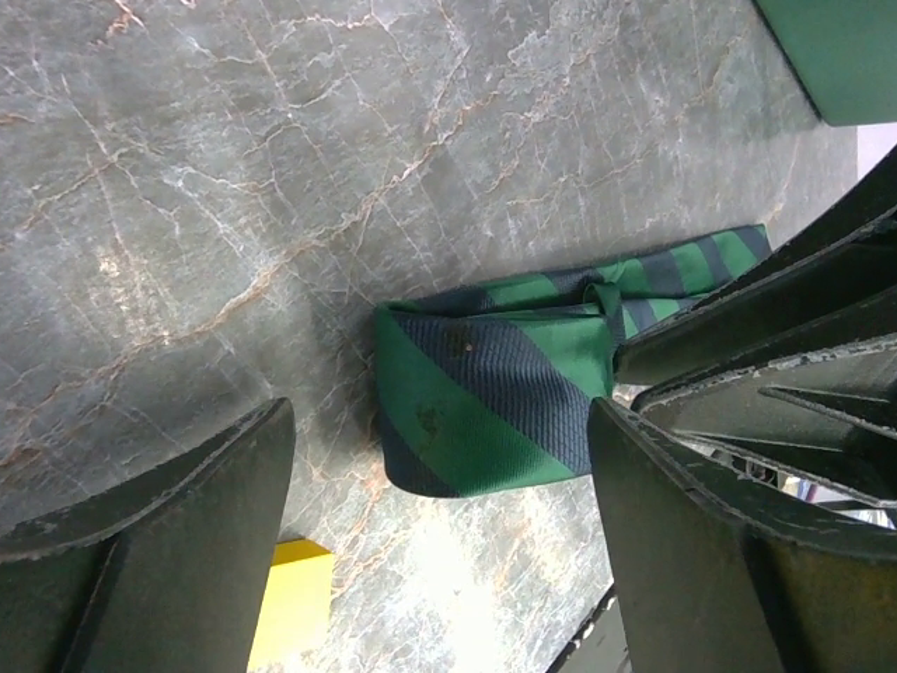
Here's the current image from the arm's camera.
If this photo were rotated 90 degrees counterclockwise, would the yellow block at <296, 603> end up nearer the top or bottom? Return JSON. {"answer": "bottom"}
In an upside-down mirrored copy of this picture, flipped only top to bottom, which half holds the yellow block at <296, 603>: left or right? Return JSON. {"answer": "left"}
Which of the yellow block at <296, 603> or the dark green-and-navy plaid fabric necktie at <494, 349> would a wiper moving downward from the image's top border reach sooner? Return JSON. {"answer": "the dark green-and-navy plaid fabric necktie"}
